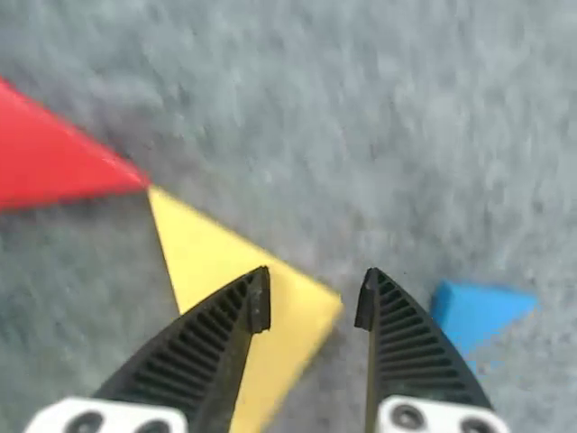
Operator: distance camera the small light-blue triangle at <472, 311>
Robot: roughly 14.4 centimeters
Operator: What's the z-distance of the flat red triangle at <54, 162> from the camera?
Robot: roughly 11.3 centimeters
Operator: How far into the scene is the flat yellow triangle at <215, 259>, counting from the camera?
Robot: roughly 12.9 centimeters
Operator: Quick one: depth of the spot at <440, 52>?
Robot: roughly 13.2 centimeters
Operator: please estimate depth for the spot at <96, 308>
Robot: roughly 12.8 centimeters
